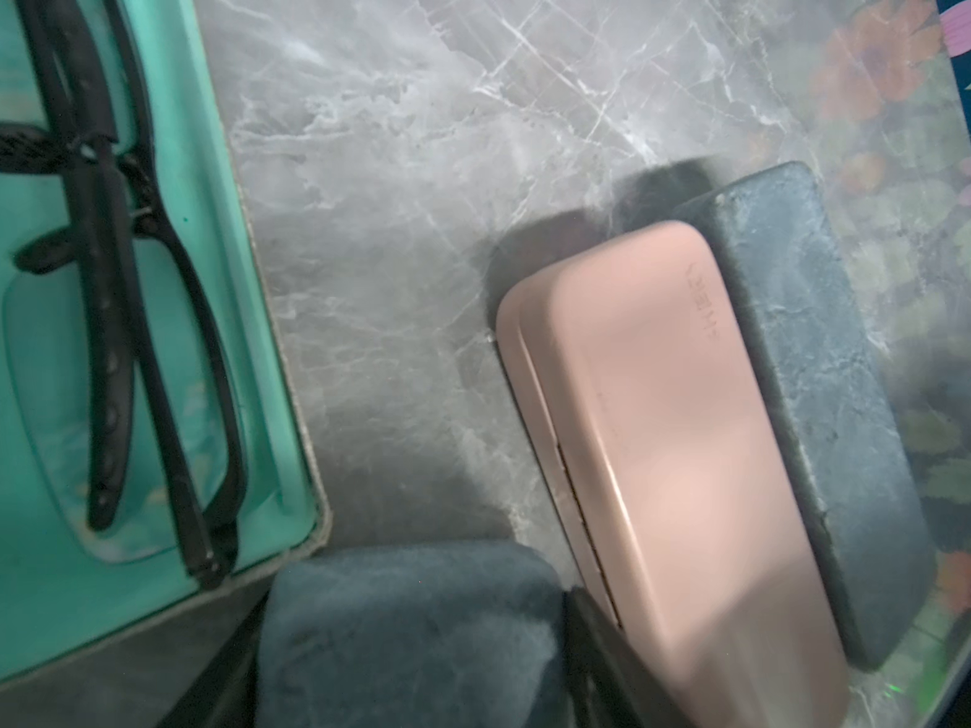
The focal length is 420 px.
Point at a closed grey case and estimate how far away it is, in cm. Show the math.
Location: (810, 359)
Edge pixels: (738, 180), (912, 623)
Size in pixels = sqrt((912 - 738)^2 + (623 - 180)^2) = 476 px
Actual size ≈ 16.2 cm
Depth = focal length * actual size / size in pixels = 420 * 16.2 / 476 = 14.3 cm
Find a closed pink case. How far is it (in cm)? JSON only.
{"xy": [668, 462], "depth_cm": 11.2}
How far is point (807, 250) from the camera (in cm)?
14.5
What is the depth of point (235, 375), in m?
0.092
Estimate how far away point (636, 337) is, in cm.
11.0
